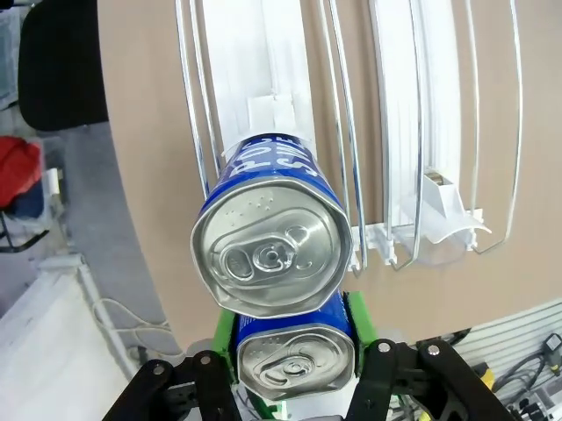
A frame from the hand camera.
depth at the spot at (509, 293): 29.7 cm
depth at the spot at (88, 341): 130.6 cm
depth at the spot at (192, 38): 19.1 cm
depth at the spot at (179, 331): 29.6 cm
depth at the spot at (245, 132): 21.4 cm
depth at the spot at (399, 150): 22.1 cm
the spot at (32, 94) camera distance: 63.7 cm
